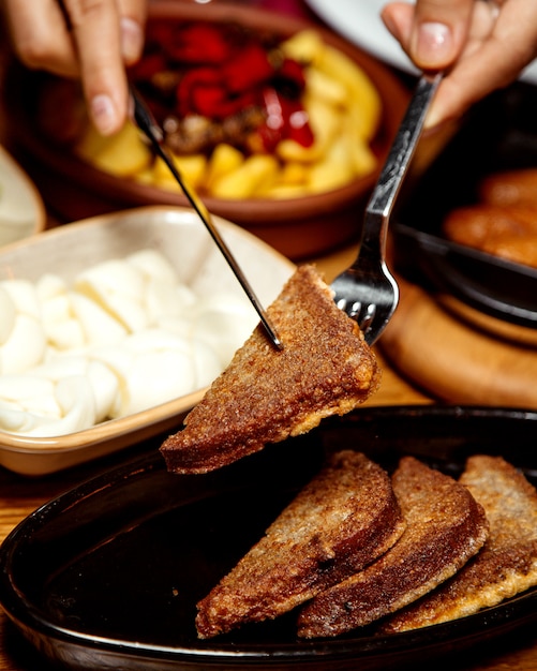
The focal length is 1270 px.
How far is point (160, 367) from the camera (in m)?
0.598
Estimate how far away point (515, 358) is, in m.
0.660
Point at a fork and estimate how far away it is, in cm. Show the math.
Location: (370, 261)
Endpoints: (366, 340), (421, 76)
Apparent size = √((421 − 366)² + (340 − 76)²) = 270 px
Actual size ≈ 12.3 cm
Distance from the camera = focal length × actual size / apparent size = 1270 × 12.3 / 270 = 57.9 cm
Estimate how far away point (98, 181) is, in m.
0.715
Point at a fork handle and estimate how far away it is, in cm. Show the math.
Location: (393, 173)
Endpoints: (361, 265), (428, 78)
Apparent size = √((428 − 361)² + (265 − 78)²) = 199 px
Actual size ≈ 9.2 cm
Distance from the camera = focal length × actual size / apparent size = 1270 × 9.2 / 199 = 58.7 cm
